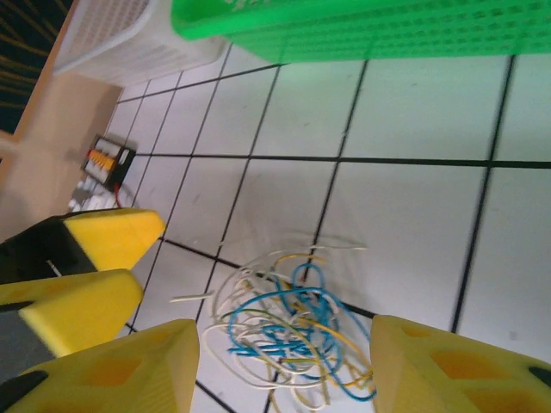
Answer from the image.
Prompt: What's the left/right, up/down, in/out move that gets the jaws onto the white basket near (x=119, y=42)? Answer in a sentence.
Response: Go 6.6 inches left, 2.8 inches up and 13.0 inches forward.

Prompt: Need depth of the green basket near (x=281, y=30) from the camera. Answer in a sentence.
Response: I'd estimate 9.5 inches.

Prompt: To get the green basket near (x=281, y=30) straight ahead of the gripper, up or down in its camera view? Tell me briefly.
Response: Up.

